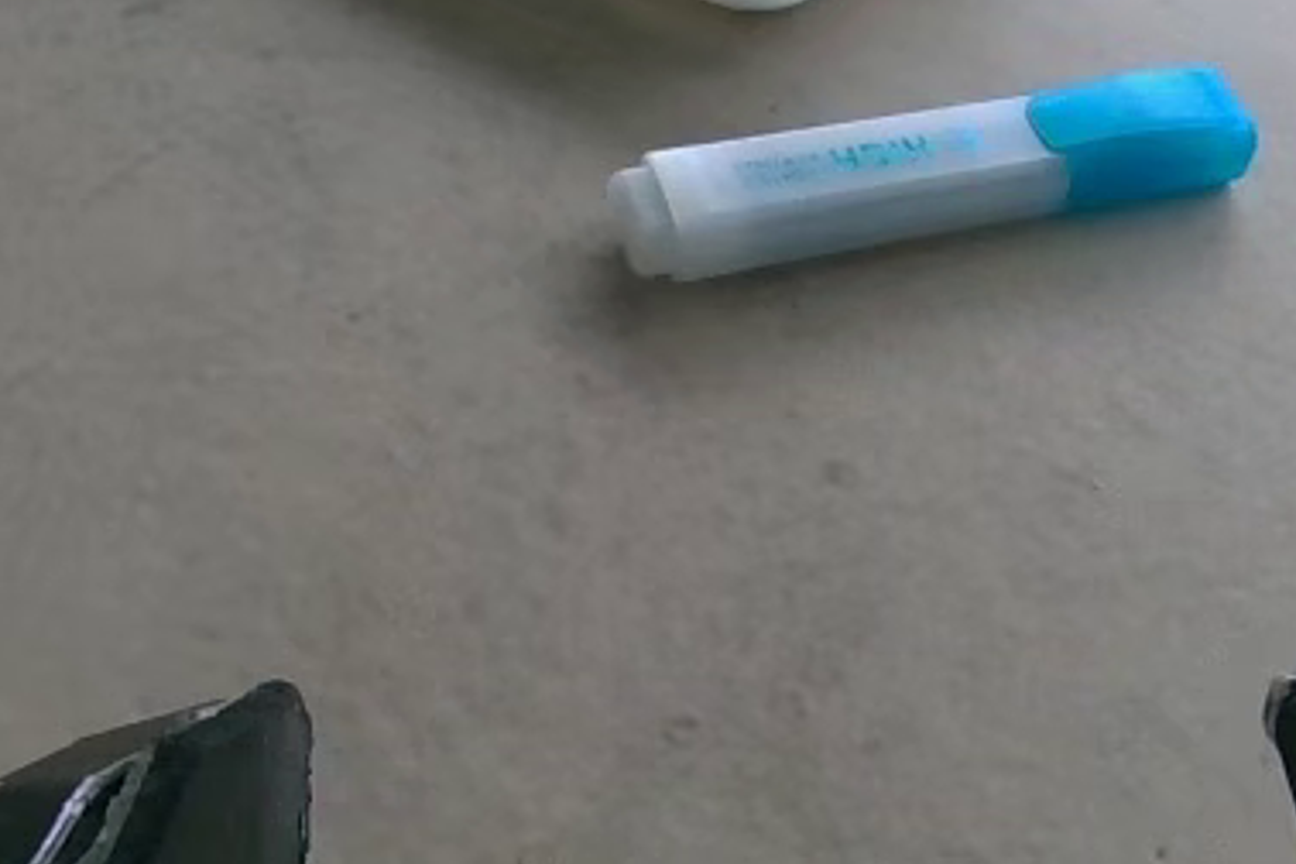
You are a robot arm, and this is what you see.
<question>How wide is the blue-capped highlighter where the fingers would close on it? Tell me briefly.</question>
<answer>The estimated width of the blue-capped highlighter is 2.0 centimetres.</answer>
